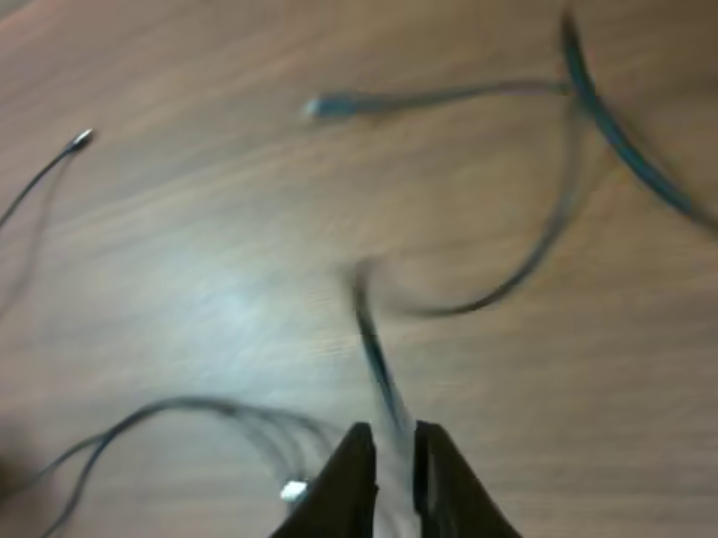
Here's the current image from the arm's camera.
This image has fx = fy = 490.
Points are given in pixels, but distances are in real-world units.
The spot at pixel (26, 477) and the spot at pixel (495, 378) are 37.9 centimeters apart.
The spot at pixel (679, 425) sits 22.4 centimeters from the camera.
The distance separating the spot at pixel (654, 266) and the spot at pixel (175, 344) is roughly 31.3 centimeters.
In the comparison between the spot at pixel (495, 378) and the spot at pixel (175, 344), the closer to the camera is the spot at pixel (495, 378).
The depth of the spot at pixel (654, 266) is 23.8 centimeters.
The spot at pixel (558, 296) has a depth from the camera of 25.5 centimeters.
Of the spot at pixel (186, 478) and the spot at pixel (26, 477), the camera is closer to the spot at pixel (186, 478).
